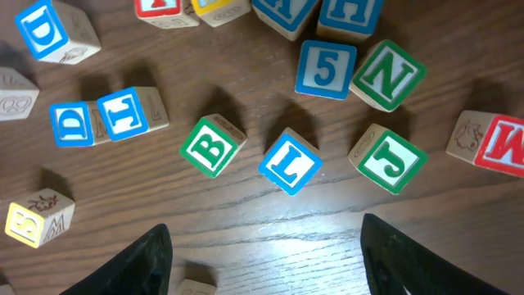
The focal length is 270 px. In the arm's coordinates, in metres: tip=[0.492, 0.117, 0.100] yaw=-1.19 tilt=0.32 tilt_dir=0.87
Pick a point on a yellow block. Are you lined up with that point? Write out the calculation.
Yellow block: at (24, 224)
Spot straight below the gripper: (278, 184)
Error right in the image ≈ -0.197 m
Error up in the image ≈ -0.043 m
Image right, in the arm's axes = (cos(yaw), sin(yaw)) = (cos(-1.19), sin(-1.19)) = (0.372, -0.928)
Image up, in the arm's axes = (-sin(yaw), cos(yaw)) = (0.928, 0.372)
Move = error right × image right + error up × image up = -0.197 × (0.372, -0.928) + (-0.043) × (0.928, 0.372) = (-0.113, 0.167) m
New position = tip + move = (0.492, 0.117) + (-0.113, 0.167) = (0.379, 0.284) m
Length of the move = √((-0.113)² + 0.167²) = 0.202 m
Lined up (within 0.02 m)? 0.202 ≥ 0.02, so no
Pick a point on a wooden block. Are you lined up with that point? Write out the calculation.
Wooden block: at (41, 213)
Spot straight below the gripper: (278, 184)
Error right in the image ≈ -0.184 m
Error up in the image ≈ -0.034 m
Image right, in the arm's axes = (cos(yaw), sin(yaw)) = (cos(-1.19), sin(-1.19)) = (0.372, -0.928)
Image up, in the arm's axes = (-sin(yaw), cos(yaw)) = (0.928, 0.372)
Move = error right × image right + error up × image up = -0.184 × (0.372, -0.928) + (-0.034) × (0.928, 0.372) = (-0.100, 0.158) m
New position = tip + move = (0.492, 0.117) + (-0.100, 0.158) = (0.392, 0.275) m
Length of the move = √((-0.100)² + 0.158²) = 0.187 m
Lined up (within 0.02 m)? 0.187 ≥ 0.02, so no
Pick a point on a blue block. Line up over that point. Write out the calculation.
Blue block: at (326, 65)
Spot straight below the gripper: (278, 184)
Error right in the image ≈ 0.026 m
Error up in the image ≈ 0.071 m
Image right, in the arm's axes = (cos(yaw), sin(yaw)) = (cos(-1.19), sin(-1.19)) = (0.372, -0.928)
Image up, in the arm's axes = (-sin(yaw), cos(yaw)) = (0.928, 0.372)
Move = error right × image right + error up × image up = 0.026 × (0.372, -0.928) + 0.071 × (0.928, 0.372) = (0.076, 0.002) m
New position = tip + move = (0.492, 0.117) + (0.076, 0.002) = (0.568, 0.119) m
Length of the move = √(0.076² + 0.002²) = 0.076 m
Lined up before moving (within 0.02 m)? 0.076 ≥ 0.02, so no
